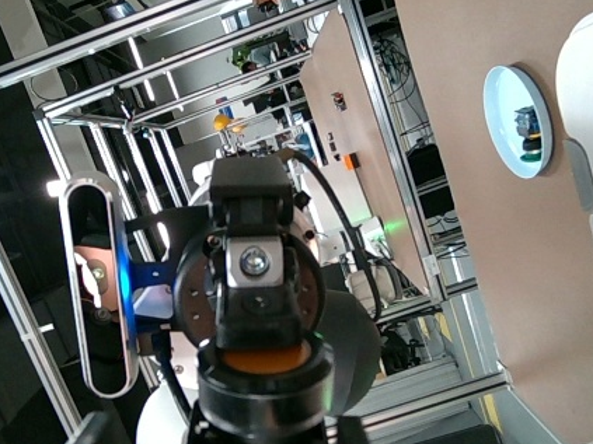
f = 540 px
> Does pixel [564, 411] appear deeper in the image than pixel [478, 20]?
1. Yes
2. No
1.
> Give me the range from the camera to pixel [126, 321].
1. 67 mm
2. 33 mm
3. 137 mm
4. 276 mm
4.
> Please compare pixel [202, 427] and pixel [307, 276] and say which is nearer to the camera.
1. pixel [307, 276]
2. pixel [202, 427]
2.
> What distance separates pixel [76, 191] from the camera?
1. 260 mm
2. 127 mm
1.
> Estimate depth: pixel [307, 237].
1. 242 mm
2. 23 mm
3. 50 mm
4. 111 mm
1.
